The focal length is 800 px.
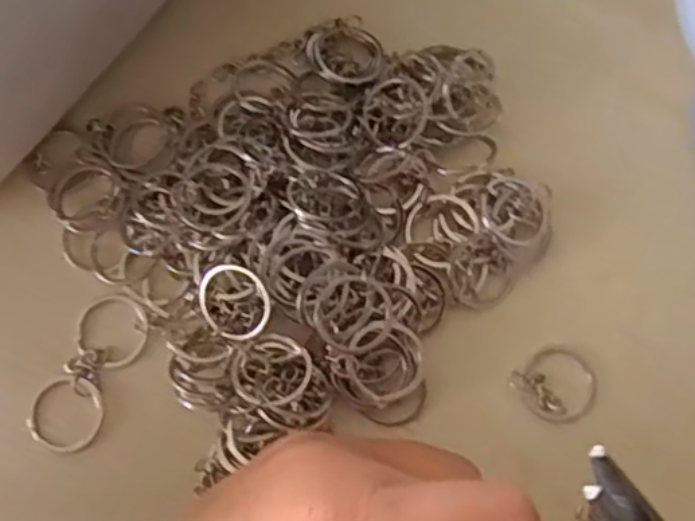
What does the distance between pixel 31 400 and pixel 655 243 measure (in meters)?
0.212

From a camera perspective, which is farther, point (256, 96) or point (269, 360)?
point (256, 96)

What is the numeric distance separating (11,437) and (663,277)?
0.720ft

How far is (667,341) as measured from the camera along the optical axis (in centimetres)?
26.3

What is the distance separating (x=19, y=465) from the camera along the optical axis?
0.255 m

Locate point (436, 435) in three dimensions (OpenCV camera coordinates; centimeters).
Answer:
(2.8, 5.6, 25.8)

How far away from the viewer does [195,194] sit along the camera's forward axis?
0.866 ft

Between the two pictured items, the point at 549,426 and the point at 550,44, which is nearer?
the point at 549,426

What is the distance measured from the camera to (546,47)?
292mm

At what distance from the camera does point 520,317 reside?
0.267 meters

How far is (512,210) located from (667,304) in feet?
0.193

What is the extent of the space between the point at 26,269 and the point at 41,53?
76mm

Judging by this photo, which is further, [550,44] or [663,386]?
[550,44]

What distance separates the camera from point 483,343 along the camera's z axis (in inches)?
10.42

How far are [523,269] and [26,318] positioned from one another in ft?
0.550

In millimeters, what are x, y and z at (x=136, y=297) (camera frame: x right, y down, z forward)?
(-70, 12, 266)

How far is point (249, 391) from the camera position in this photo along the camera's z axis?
24.3 cm

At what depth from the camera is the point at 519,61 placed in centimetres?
29.0

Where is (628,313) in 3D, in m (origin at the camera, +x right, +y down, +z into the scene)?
(0.092, 0.017, 0.266)

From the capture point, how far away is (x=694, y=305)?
0.265m

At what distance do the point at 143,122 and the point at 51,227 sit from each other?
0.048m
